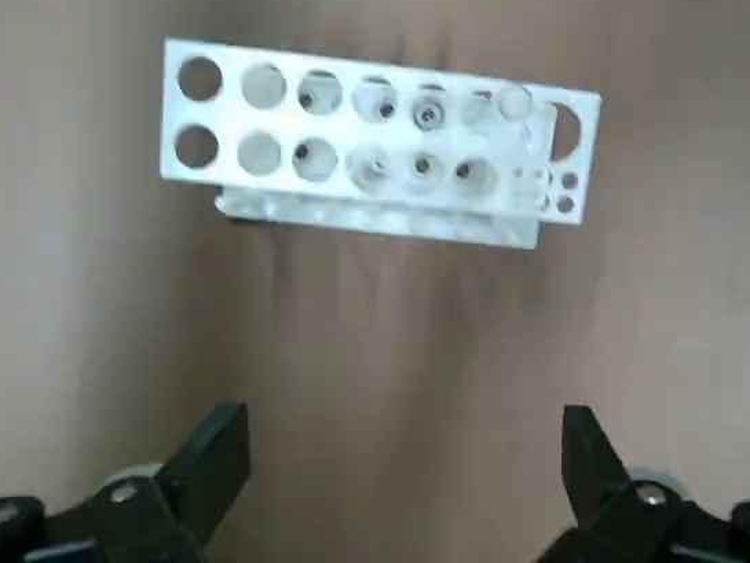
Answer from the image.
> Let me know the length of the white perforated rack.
22.1 cm
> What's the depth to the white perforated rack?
27.4 cm
